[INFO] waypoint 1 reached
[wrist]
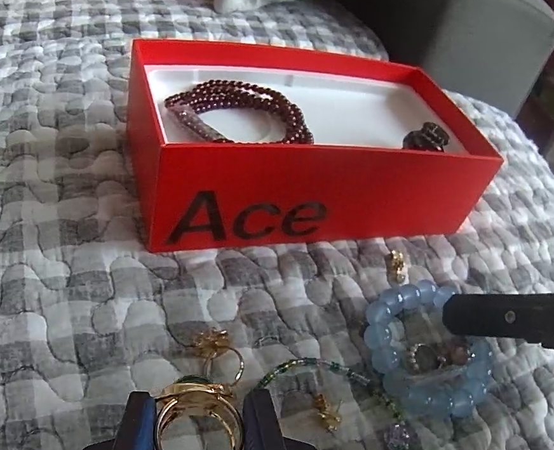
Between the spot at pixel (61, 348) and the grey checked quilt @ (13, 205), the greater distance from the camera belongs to the grey checked quilt @ (13, 205).
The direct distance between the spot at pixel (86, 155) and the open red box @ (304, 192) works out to 12 cm.
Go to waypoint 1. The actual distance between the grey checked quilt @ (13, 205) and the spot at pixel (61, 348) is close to 8 cm.
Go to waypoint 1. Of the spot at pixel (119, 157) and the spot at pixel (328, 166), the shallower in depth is the spot at pixel (328, 166).
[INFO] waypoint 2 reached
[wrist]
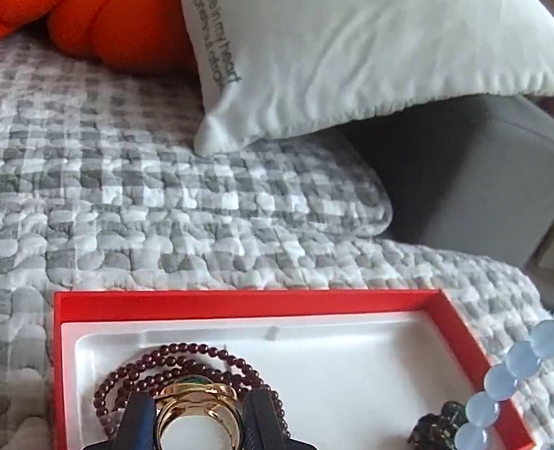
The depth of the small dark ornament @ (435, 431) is 16 cm.
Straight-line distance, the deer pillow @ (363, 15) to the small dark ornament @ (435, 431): 34 cm.
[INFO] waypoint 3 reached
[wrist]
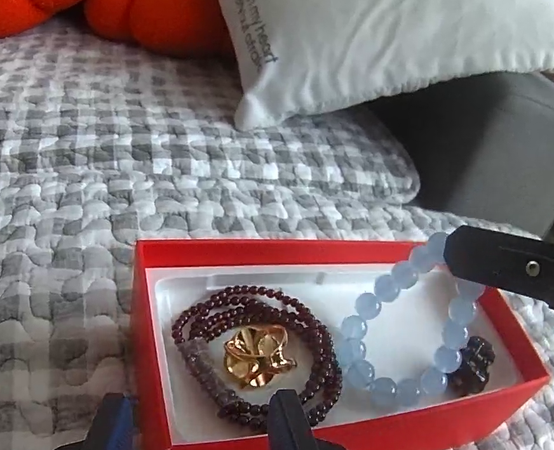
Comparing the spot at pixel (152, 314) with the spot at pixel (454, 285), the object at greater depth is the spot at pixel (454, 285).
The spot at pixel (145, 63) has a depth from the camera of 54 cm.
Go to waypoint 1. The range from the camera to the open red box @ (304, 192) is 20 cm.
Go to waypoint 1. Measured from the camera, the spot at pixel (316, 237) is 23 cm away.
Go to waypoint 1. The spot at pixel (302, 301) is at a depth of 20 cm.
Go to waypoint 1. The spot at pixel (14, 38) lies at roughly 34 cm from the camera.
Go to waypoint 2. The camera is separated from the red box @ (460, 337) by 21 cm.
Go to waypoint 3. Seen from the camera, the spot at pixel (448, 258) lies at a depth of 16 cm.
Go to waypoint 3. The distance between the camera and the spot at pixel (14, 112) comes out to 37 cm.
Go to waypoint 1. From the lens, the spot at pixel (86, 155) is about 23 cm away.
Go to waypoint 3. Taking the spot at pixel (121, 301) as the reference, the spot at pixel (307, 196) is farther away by 14 cm.
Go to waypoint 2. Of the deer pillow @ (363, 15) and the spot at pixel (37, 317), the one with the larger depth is the deer pillow @ (363, 15).
